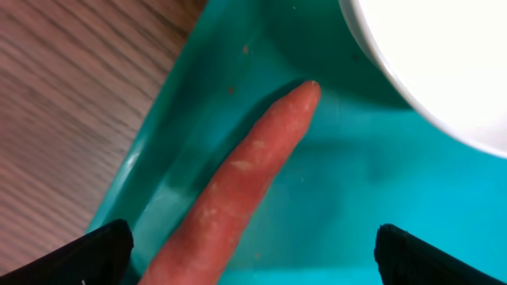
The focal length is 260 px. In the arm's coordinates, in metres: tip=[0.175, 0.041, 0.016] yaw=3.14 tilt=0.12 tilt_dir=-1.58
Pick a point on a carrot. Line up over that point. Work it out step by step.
Carrot: at (245, 166)
Where the gripper would land: (251, 224)
Error right in the image ≈ -0.002 m
Error up in the image ≈ 0.025 m
Image right, in the arm's axes = (cos(yaw), sin(yaw)) = (cos(3.14), sin(3.14)) = (-1.000, 0.002)
Image up, in the arm's axes = (-sin(yaw), cos(yaw)) = (-0.002, -1.000)
Move = error right · image right + error up · image up = -0.002 · (-1.000, 0.002) + 0.025 · (-0.002, -1.000) = (0.002, -0.025) m
Target = tip + move = (0.175, 0.041) + (0.002, -0.025) = (0.177, 0.016) m
Length of the move = √(0.002² + (-0.025)²) = 0.025 m
Lined up before moving (within 0.02 m)? 0.025 ≥ 0.02, so no
